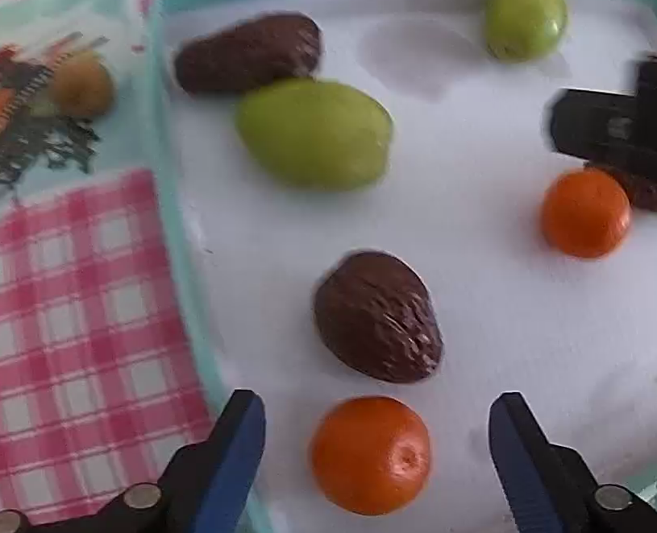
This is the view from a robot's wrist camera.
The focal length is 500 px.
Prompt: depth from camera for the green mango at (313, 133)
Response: Around 15.0cm

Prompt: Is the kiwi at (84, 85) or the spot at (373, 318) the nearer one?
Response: The spot at (373, 318)

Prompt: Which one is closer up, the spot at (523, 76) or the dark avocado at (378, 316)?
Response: The dark avocado at (378, 316)

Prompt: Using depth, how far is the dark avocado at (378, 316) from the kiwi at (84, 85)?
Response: Around 14.1cm

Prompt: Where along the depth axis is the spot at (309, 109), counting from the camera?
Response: Around 15.1cm

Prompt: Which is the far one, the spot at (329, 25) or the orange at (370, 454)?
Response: The spot at (329, 25)

